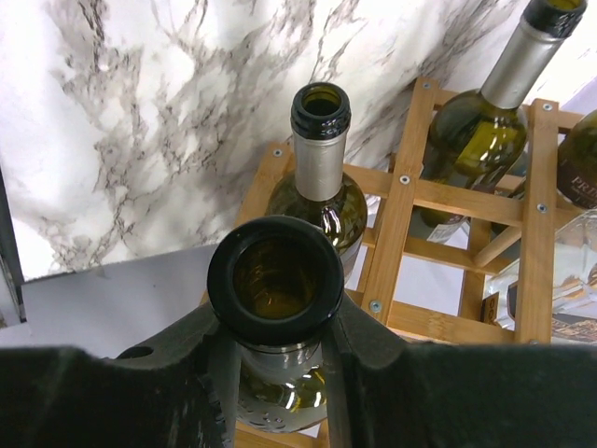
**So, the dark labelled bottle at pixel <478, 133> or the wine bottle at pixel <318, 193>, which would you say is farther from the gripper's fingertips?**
the dark labelled bottle

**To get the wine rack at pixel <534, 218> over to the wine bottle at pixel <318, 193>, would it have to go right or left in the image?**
left

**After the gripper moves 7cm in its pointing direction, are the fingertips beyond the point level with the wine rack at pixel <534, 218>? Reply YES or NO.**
NO

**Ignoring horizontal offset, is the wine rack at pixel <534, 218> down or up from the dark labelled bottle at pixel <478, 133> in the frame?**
down

